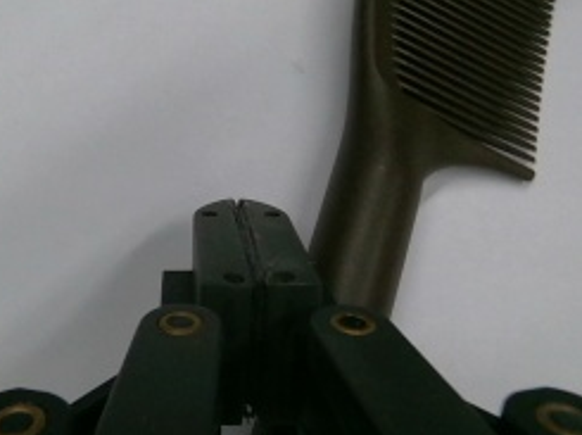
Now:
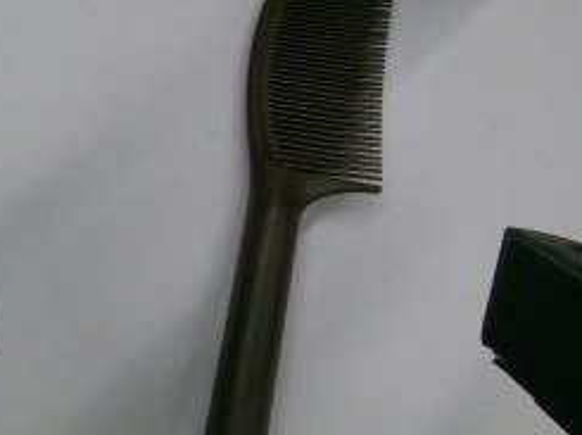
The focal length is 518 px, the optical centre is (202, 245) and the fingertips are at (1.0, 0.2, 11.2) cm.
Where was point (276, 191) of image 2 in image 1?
[388, 134]
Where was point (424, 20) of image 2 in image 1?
out of view
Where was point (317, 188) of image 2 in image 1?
[449, 147]
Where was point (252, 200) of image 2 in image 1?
[348, 145]
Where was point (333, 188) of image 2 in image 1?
[472, 156]
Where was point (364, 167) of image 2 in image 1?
[517, 138]
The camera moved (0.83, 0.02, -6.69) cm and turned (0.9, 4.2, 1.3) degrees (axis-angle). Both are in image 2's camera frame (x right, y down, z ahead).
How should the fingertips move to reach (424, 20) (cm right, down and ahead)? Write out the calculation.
In image 1: out of view, so can't triangulate
Depth ~ 21.6 cm
Right of the camera = (x - centre x) * depth / focal length = (424 - 202) * 21.6 / 518 = 9.3 cm
Down from the camera = (y - centre y) * depth / focal length = (20 - 245) * 21.6 / 518 = -9.4 cm
Offset = (right, down, depth) - fingertips = (9.3, -9.4, 21.6) - (1.0, 0.2, 11.2) = (8.3, -9.6, 10.4) cm
Between the fingers? no
